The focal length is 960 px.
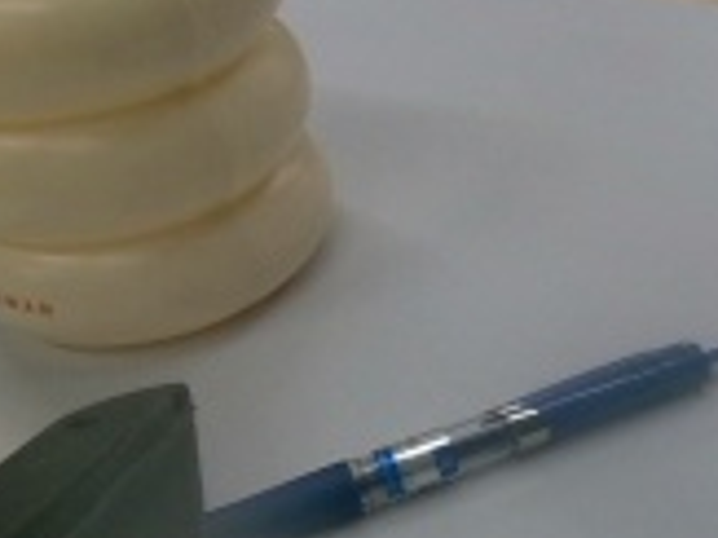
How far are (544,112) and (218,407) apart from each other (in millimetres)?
169

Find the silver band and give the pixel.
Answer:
(447, 460)

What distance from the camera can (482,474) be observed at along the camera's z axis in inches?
8.19

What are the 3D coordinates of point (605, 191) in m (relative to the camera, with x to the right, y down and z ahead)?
(0.077, -0.024, 0.294)

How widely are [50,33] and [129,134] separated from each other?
0.087ft

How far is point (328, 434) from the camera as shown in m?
0.23

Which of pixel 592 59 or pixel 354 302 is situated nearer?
pixel 354 302

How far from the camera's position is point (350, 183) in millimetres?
323

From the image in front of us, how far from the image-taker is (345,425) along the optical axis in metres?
0.23

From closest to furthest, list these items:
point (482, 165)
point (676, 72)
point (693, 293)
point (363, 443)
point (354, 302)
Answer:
point (363, 443) < point (693, 293) < point (354, 302) < point (482, 165) < point (676, 72)

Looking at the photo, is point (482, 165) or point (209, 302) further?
point (482, 165)

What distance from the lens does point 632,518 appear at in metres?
0.19

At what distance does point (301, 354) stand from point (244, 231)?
34 mm

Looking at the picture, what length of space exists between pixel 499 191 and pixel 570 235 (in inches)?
1.35

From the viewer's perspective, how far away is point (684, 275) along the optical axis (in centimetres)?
25.3

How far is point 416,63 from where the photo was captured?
1.287 feet

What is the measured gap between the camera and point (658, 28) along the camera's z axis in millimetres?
390

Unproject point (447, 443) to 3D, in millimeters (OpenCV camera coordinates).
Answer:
(19, 37, 205)
